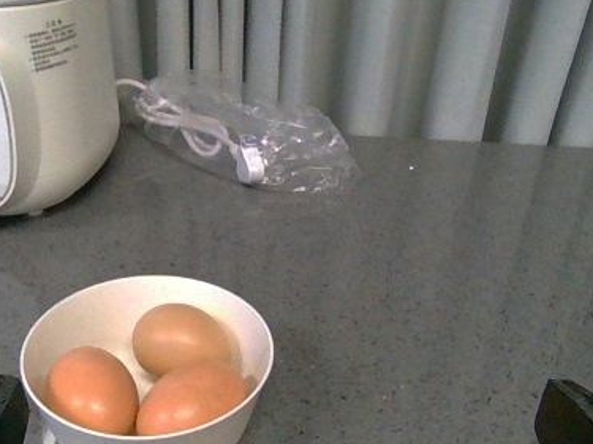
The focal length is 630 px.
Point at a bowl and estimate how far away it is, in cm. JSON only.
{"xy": [97, 316], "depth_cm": 34.3}
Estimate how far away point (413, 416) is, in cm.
33.1
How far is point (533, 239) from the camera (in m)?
0.505
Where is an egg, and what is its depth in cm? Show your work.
Location: (89, 389)
Edges: (48, 375), (138, 401)
Apparent size = sqrt((138 - 48)**2 + (401 - 375)**2) = 94 px
Physical size ~ 4.4 cm
Depth = focal length * physical size / apparent size = 630 * 4.4 / 94 = 29.5 cm
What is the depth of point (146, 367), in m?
0.330
